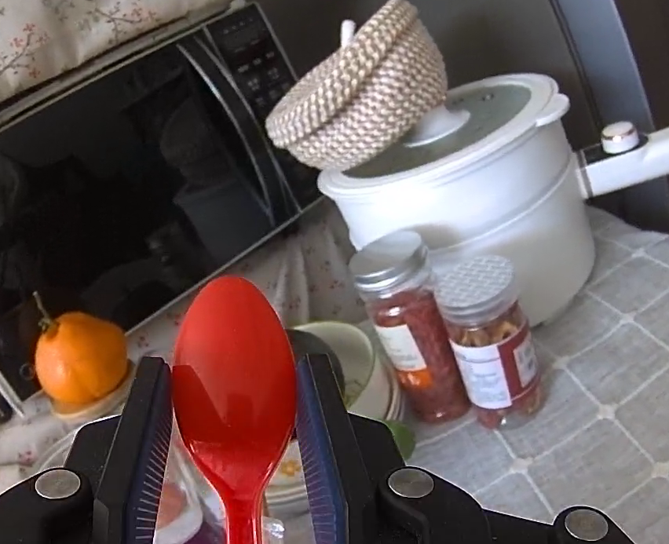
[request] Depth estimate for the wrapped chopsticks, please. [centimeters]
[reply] I don't see the wrapped chopsticks anywhere in the frame.
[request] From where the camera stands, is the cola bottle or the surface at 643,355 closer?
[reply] This photo doesn't show any cola bottle.
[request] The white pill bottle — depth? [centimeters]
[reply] I don't see any white pill bottle in this image.
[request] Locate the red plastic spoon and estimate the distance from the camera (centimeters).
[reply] 235,393, 12.0 centimetres
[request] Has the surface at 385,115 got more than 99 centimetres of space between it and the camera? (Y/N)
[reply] N
